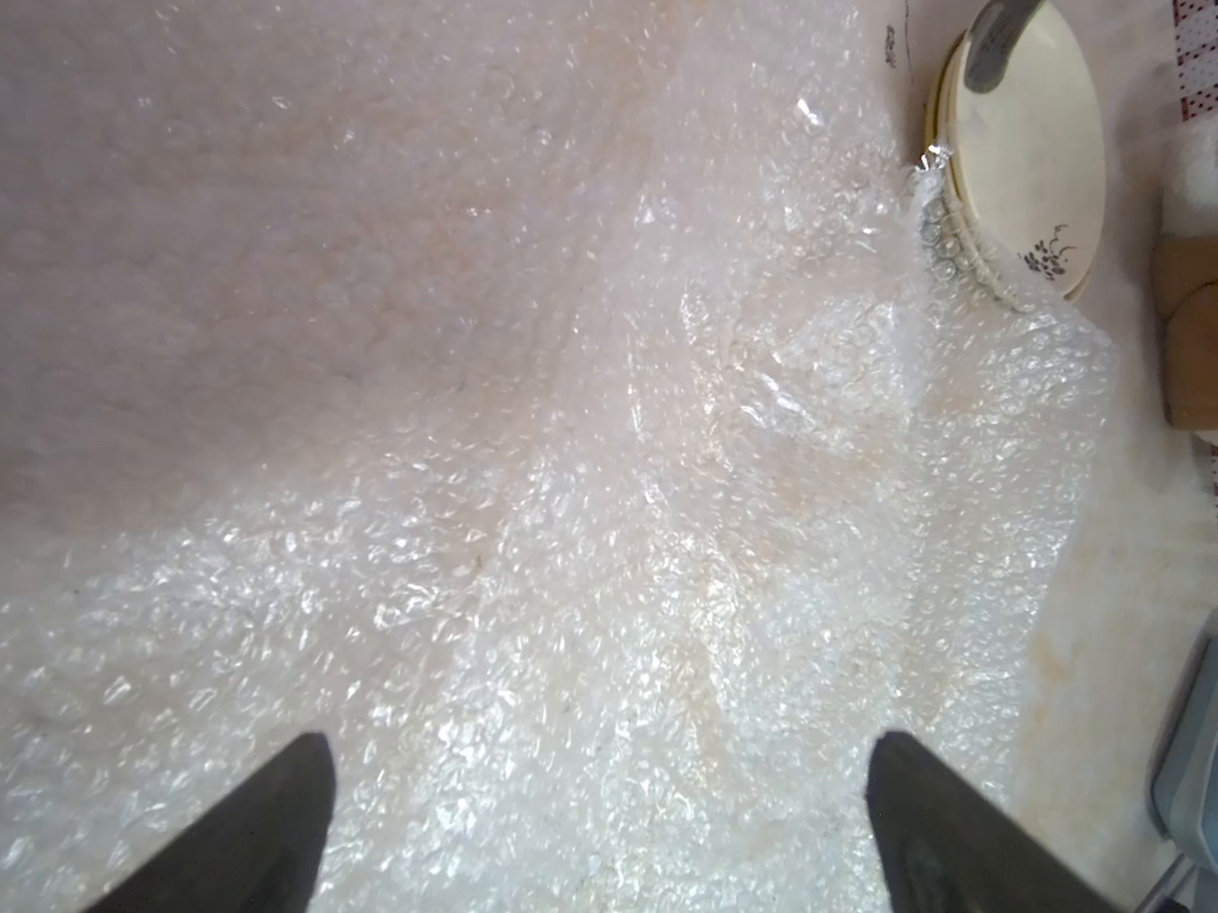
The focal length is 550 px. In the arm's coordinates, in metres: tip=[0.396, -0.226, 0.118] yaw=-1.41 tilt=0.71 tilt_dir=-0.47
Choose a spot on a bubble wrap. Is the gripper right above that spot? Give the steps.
Bubble wrap: at (402, 373)
Where the gripper would land: (460, 638)
Gap right in the image ≈ -0.021 m
Gap up in the image ≈ 0.081 m
Image right, in the arm's axes = (cos(yaw), sin(yaw)) = (cos(-1.41), sin(-1.41)) = (0.160, -0.987)
Image up, in the arm's axes = (-sin(yaw), cos(yaw)) = (0.987, 0.160)
Move = gap right × image right + gap up × image up = -0.021 × (0.160, -0.987) + 0.081 × (0.987, 0.160) = (0.077, 0.034) m
Target = tip + move = (0.396, -0.226) + (0.077, 0.034) = (0.473, -0.192) m
Length of the move = √(0.077² + 0.034²) = 0.084 m
Lined up (within 0.02 m)? 0.084 ≥ 0.02, so no
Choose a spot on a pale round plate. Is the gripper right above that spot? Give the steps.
Pale round plate: at (1026, 134)
Where the gripper would land: (460, 638)
Gap right in the image ≈ 0.323 m
Gap up in the image ≈ 0.244 m
Image right, in the arm's axes = (cos(yaw), sin(yaw)) = (cos(-1.41), sin(-1.41)) = (0.160, -0.987)
Image up, in the arm's axes = (-sin(yaw), cos(yaw)) = (0.987, 0.160)
Move = gap right × image right + gap up × image up = 0.323 × (0.160, -0.987) + 0.244 × (0.987, 0.160) = (0.293, -0.280) m
Target = tip + move = (0.396, -0.226) + (0.293, -0.280) = (0.689, -0.506) m
Length of the move = √(0.293² + (-0.280)²) = 0.405 m
Lined up (within 0.02 m)? 0.405 ≥ 0.02, so no
